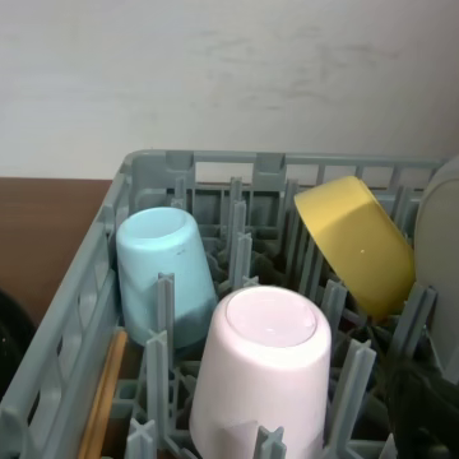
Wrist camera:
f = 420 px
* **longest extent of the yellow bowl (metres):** 0.100
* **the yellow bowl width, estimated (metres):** 0.049
